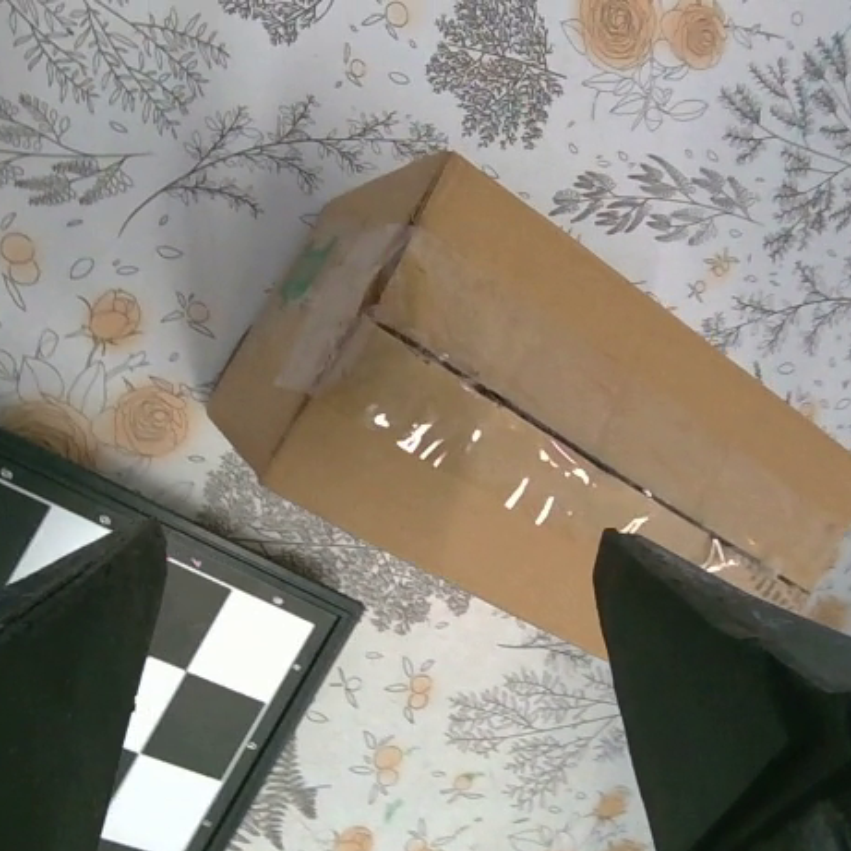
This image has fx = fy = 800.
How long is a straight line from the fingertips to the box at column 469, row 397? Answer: about 2.4 in
